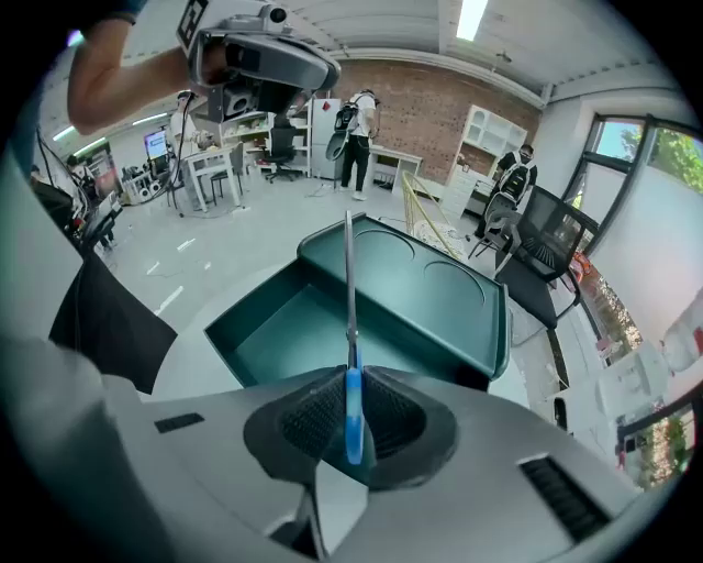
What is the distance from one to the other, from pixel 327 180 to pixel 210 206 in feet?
7.47

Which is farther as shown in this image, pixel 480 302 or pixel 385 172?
pixel 385 172

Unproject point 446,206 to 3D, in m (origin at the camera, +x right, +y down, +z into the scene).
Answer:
(1.783, -1.459, 2.691)

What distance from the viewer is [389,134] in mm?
2738

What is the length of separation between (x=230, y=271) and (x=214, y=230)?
89.5 centimetres

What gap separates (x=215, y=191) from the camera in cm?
243.8

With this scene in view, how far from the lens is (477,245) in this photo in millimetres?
1395

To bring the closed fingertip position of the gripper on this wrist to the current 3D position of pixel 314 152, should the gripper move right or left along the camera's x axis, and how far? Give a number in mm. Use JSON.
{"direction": "left", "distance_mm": 746}

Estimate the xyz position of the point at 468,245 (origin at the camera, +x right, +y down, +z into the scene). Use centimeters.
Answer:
(160.1, -52.5, 196.3)

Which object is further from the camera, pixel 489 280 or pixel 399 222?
pixel 399 222

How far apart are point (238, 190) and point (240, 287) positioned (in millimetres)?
3377

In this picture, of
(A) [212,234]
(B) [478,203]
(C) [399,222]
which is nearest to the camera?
(A) [212,234]

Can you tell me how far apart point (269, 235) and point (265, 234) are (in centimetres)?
6.0

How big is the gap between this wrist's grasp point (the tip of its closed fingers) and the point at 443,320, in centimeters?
12.4

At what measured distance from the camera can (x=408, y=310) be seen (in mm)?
173

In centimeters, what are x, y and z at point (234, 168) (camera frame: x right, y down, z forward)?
(-170.0, -168.4, 183.7)

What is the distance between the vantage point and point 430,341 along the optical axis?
0.16m

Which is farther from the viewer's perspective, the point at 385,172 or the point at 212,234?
the point at 385,172

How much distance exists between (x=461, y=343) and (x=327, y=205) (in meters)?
2.50

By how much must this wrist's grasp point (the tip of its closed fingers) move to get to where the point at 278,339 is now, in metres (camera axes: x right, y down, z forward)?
(-0.088, 0.019, 0.094)

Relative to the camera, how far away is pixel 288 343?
7.80 inches

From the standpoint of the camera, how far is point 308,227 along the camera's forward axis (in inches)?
71.37

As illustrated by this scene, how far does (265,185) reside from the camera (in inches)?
108.57

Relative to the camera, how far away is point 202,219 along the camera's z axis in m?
1.79

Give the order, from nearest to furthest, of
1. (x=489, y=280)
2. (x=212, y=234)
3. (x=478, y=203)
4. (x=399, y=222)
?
(x=489, y=280)
(x=212, y=234)
(x=399, y=222)
(x=478, y=203)

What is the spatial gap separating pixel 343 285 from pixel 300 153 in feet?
13.93
